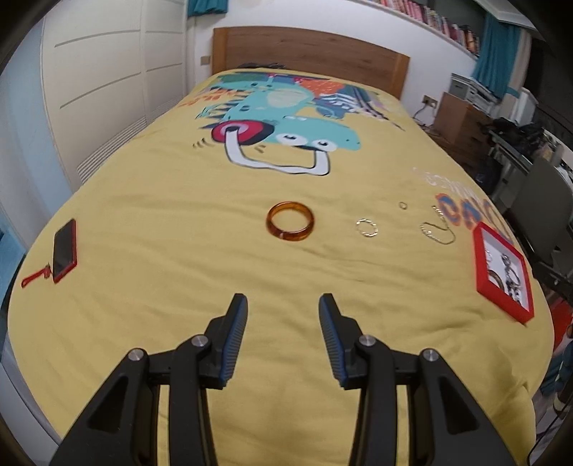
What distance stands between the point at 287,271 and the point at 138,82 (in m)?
1.384

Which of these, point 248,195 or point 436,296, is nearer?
point 436,296

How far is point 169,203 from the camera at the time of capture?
0.365 m

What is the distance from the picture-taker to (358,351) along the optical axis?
74 millimetres

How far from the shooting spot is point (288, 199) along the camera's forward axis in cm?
38.4

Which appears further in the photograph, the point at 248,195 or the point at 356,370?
the point at 248,195

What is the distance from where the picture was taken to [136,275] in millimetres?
267

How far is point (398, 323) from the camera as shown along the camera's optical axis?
0.250 m

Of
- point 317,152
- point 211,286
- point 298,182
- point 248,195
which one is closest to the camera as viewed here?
point 211,286

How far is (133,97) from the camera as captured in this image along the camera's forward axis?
2.700 ft

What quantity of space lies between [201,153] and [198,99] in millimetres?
669

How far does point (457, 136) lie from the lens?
1216mm

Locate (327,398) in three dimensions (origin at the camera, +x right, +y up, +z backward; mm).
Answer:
(48, -171, -193)

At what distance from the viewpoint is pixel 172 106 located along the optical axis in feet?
4.355

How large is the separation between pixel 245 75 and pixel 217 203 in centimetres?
125.2

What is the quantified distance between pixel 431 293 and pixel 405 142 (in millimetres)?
715

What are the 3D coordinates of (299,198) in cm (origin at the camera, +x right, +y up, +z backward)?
(2.8, 7.7, -38.8)
